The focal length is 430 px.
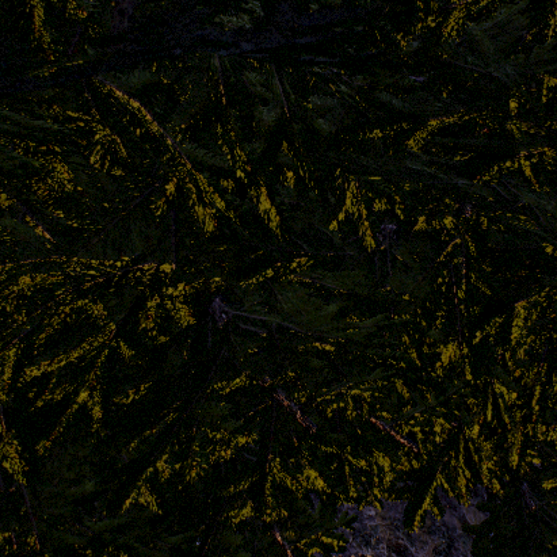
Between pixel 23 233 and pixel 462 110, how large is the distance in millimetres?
1694

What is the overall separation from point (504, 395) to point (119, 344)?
90.5 inches

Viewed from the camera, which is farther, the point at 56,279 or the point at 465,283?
the point at 465,283

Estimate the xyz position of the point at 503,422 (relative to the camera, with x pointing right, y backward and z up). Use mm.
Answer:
(1382, -2651, -863)

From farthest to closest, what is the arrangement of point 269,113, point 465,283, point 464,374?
point 465,283, point 464,374, point 269,113

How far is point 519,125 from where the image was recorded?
5.13 feet

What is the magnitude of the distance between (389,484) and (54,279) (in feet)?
9.51

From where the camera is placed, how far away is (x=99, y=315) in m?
1.54

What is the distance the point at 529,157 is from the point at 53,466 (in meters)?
2.05

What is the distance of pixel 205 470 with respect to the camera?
2.17 m

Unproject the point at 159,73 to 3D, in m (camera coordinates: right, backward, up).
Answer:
(-0.39, -1.40, 0.68)

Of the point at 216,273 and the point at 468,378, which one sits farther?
the point at 468,378

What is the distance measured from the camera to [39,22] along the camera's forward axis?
1114 mm

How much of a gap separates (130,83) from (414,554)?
419 centimetres

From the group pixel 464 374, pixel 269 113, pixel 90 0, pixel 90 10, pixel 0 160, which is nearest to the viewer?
pixel 0 160

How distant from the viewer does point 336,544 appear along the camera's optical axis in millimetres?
1707

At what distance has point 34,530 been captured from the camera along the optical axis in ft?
5.05

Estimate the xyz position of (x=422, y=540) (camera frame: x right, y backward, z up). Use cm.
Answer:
(127, -392, -224)

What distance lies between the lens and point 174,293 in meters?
1.61

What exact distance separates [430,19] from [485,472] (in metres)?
3.02

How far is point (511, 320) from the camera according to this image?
1872mm

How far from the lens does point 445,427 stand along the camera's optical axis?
311 cm

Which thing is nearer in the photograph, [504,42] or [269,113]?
[269,113]
